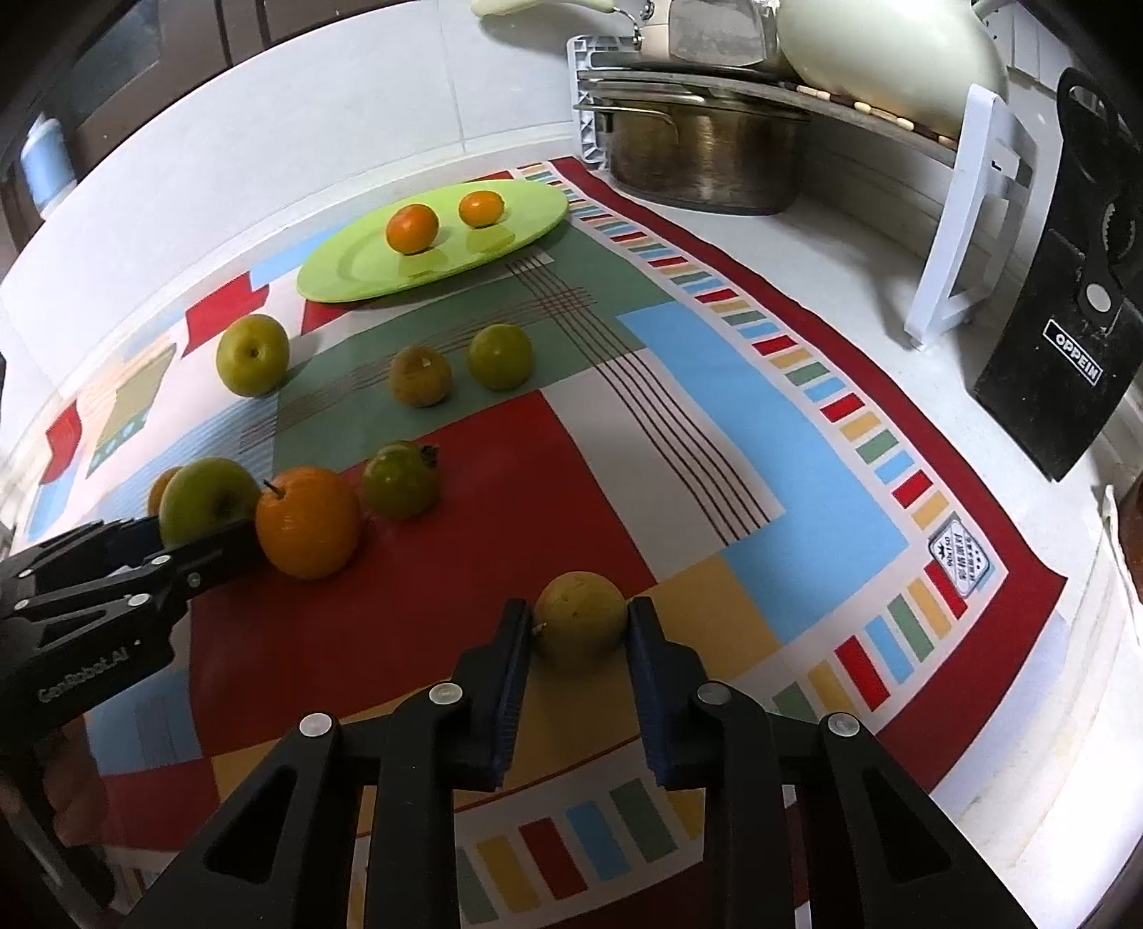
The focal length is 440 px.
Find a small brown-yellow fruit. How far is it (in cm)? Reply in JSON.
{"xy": [581, 611], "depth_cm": 10.4}
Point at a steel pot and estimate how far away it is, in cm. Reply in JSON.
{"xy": [676, 149], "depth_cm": 26.9}
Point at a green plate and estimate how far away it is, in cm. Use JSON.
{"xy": [355, 262], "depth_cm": 28.9}
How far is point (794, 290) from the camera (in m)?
0.231
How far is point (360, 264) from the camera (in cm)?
28.4
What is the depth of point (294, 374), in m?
0.218
